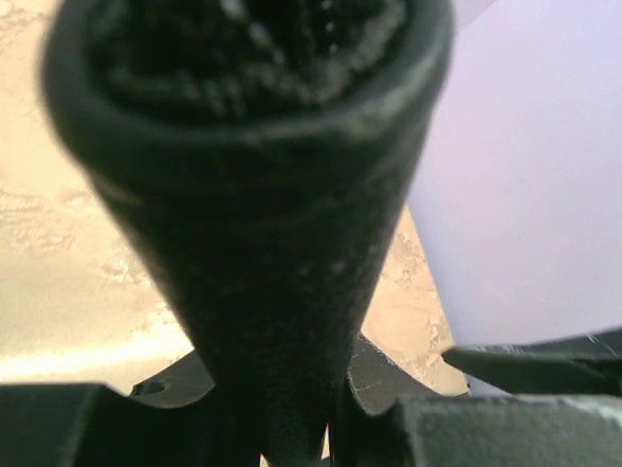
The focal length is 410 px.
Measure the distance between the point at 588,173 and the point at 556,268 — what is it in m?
0.170

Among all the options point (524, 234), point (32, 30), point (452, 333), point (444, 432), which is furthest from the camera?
point (452, 333)

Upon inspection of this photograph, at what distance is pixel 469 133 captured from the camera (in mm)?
848

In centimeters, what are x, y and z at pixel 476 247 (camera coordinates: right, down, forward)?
(33.6, 2.8, 82.6)

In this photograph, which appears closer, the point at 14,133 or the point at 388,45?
the point at 388,45

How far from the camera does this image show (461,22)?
2.788ft

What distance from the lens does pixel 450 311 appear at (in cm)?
86.3

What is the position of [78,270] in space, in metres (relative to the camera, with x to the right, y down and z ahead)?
(-0.239, 0.038, 0.426)

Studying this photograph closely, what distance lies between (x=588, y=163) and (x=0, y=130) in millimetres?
830

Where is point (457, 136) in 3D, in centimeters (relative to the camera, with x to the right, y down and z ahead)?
(31.1, -20.6, 86.9)

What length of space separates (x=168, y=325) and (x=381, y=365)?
1.384 feet

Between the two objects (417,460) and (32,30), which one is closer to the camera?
(417,460)

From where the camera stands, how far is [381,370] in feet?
0.271

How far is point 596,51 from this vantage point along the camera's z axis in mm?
681

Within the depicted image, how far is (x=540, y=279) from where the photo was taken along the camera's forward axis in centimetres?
73.4

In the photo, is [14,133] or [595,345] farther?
[14,133]

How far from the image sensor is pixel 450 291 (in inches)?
34.06

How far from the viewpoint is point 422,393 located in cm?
6.9

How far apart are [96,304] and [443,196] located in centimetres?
70.3

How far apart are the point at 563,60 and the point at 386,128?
33.89 inches

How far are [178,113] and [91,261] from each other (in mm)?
457

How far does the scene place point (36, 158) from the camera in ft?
1.461

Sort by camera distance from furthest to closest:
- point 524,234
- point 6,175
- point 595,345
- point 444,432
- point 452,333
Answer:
point 452,333
point 524,234
point 6,175
point 595,345
point 444,432
